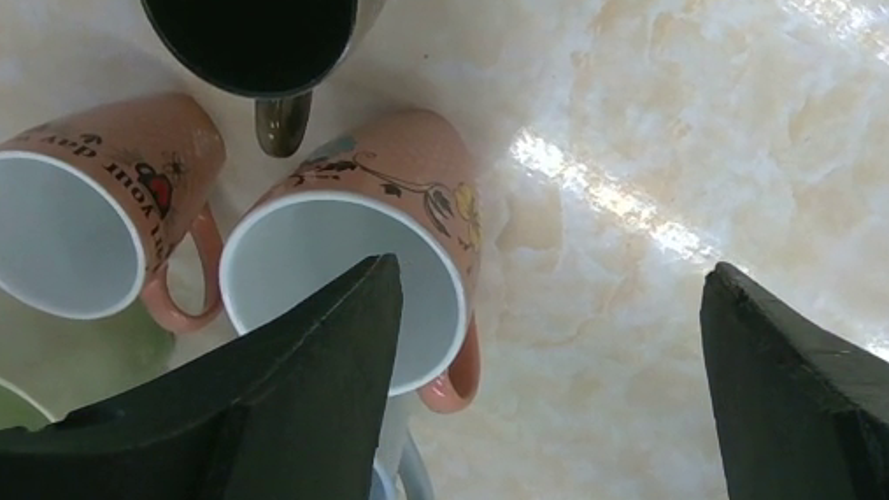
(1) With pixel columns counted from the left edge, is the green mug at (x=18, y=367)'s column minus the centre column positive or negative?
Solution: negative
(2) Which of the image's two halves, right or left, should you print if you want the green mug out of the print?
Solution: right
